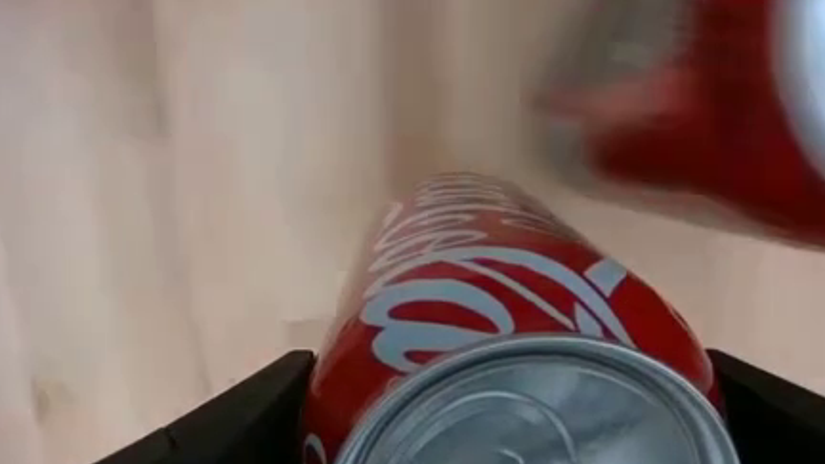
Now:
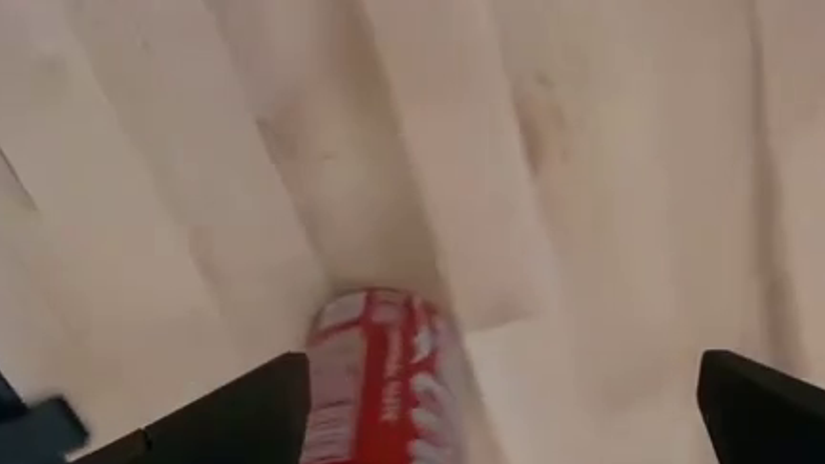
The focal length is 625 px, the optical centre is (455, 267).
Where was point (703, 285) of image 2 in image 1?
out of view
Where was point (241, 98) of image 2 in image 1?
out of view
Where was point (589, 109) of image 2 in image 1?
[78, 392]
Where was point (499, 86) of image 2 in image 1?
[13, 367]
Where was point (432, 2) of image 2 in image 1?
out of view
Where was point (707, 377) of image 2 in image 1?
on the gripper
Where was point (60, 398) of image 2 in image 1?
out of view
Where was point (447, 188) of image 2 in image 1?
out of view
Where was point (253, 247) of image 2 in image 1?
out of view
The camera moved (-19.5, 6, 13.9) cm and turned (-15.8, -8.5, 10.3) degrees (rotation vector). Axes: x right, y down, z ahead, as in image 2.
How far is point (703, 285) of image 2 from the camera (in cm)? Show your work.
Same point in image 1: out of view, so can't triangulate
Depth ≈ 26.5 cm
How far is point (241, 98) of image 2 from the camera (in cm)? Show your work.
Same point in image 1: out of view, so can't triangulate
Depth ≈ 22.4 cm
